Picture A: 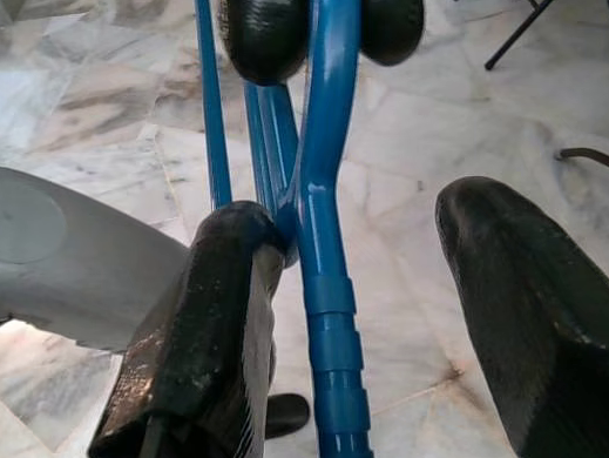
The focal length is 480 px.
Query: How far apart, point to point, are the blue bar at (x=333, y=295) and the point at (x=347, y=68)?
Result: Straight line: 39 millimetres.
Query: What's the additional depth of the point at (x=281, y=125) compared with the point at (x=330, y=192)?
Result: by 44 millimetres
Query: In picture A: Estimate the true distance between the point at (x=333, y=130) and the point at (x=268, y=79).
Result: That's roughly 19 millimetres.
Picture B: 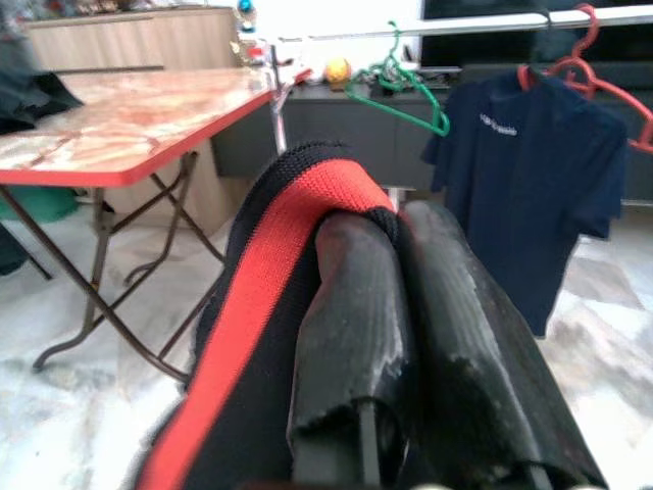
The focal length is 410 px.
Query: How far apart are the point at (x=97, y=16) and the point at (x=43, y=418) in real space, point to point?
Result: 1286 millimetres or so.
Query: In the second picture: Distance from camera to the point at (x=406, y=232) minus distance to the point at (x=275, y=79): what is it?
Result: -737 millimetres, approximately.
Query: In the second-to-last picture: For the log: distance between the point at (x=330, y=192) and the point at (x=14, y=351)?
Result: Roughly 1073 millimetres in a straight line.
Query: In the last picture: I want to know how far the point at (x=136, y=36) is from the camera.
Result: About 1384 millimetres.
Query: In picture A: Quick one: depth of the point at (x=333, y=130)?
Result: Roughly 85 millimetres from the viewpoint.
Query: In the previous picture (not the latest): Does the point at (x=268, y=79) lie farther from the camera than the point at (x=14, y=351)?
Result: No.
